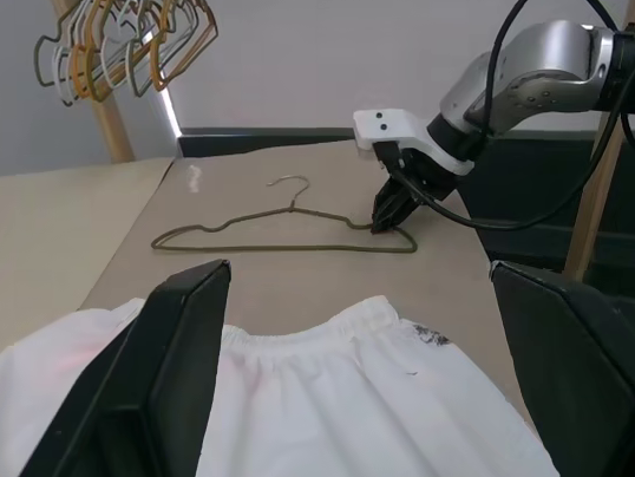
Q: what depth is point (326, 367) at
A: Around 0.325 m.
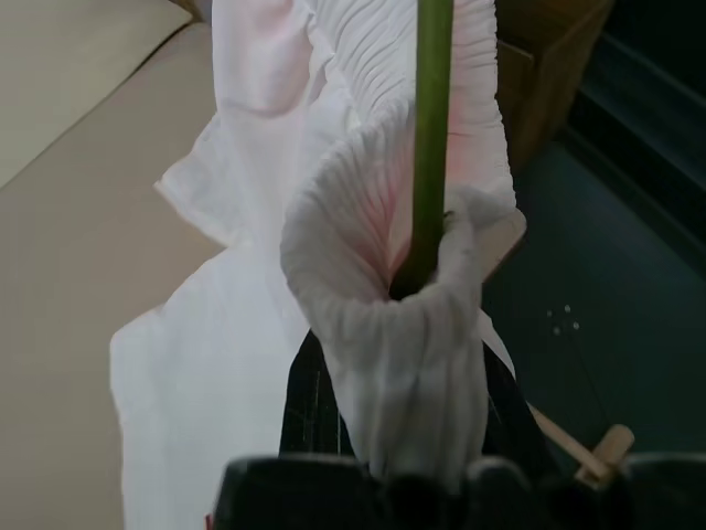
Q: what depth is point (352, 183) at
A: Around 0.075 m.
